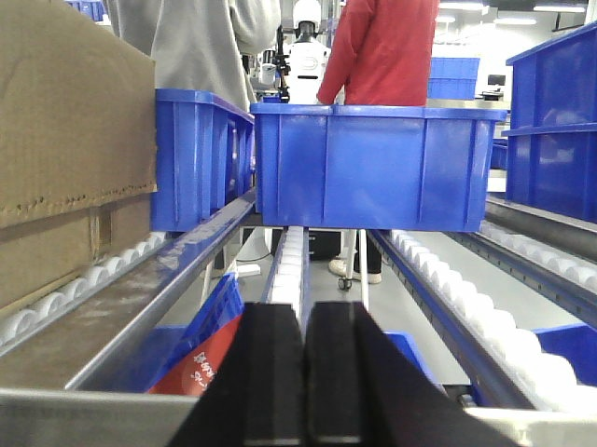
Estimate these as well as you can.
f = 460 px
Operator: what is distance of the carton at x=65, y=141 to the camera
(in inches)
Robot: 13.6 inches
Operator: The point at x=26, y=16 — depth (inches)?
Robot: 11.8 inches
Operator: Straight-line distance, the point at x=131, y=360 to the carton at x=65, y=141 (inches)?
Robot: 7.0 inches
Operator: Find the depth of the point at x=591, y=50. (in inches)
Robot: 29.1 inches
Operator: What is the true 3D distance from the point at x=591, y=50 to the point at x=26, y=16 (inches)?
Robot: 31.1 inches
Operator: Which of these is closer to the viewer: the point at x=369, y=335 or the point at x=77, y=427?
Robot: the point at x=369, y=335
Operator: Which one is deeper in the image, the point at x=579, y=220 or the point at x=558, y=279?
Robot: the point at x=579, y=220
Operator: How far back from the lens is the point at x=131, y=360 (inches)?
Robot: 10.2 inches
